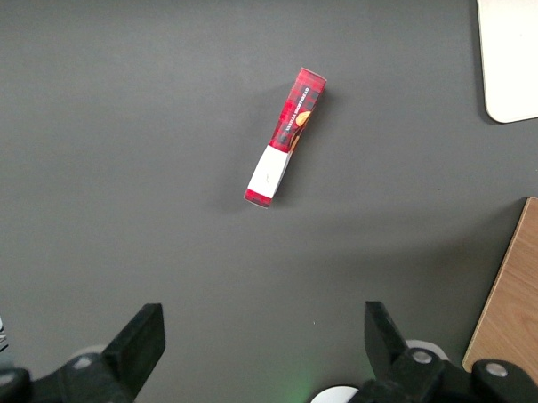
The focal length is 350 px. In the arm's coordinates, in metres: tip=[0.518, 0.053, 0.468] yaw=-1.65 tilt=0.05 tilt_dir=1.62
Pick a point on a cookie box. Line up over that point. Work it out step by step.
Cookie box: pixel (286, 138)
Where the gripper would land: (290, 178)
Offset right in the picture ≈ -0.002 m
Offset up in the picture ≈ 0.073 m
Picture right, in the arm's axes = (cos(yaw), sin(yaw)) = (cos(-1.65), sin(-1.65)) = (-0.079, -0.997)
Picture up, in the arm's axes = (-sin(yaw), cos(yaw)) = (0.997, -0.079)
Move = offset right × picture right + offset up × picture up = -0.002 × (-0.079, -0.997) + 0.073 × (0.997, -0.079) = (0.073, -0.004) m
Target = tip + move = (0.518, 0.053) + (0.073, -0.004) = (0.591, 0.049) m
Length of the move = √(0.073² + (-0.004)²) = 0.073 m
Already lined up (within 0.02 m)? 0.073 ≥ 0.02, so no
